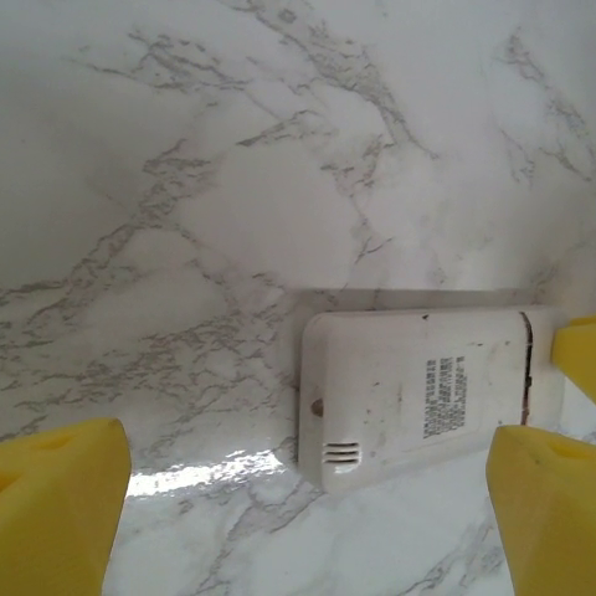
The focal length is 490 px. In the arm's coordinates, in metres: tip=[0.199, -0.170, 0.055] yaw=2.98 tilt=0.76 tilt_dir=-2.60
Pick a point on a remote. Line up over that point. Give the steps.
Remote: pixel (424, 395)
Where the gripper would land: (210, 395)
Offset right in the image ≈ 0.064 m
Offset up in the image ≈ -0.006 m
Image right, in the arm's axes = (cos(yaw), sin(yaw)) = (cos(2.98), sin(2.98)) = (-0.987, 0.161)
Image up, in the arm's axes = (-sin(yaw), cos(yaw)) = (-0.161, -0.987)
Move = offset right × image right + offset up × image up = 0.064 × (-0.987, 0.161) + (-0.006) × (-0.161, -0.987) = (-0.062, 0.016) m
Goal = tip + move = (0.199, -0.170) + (-0.062, 0.016) = (0.137, -0.154) m
Length of the move = √((-0.062)² + 0.016²) = 0.064 m
Lined up already (within 0.02 m)? 0.064 ≥ 0.02, so no
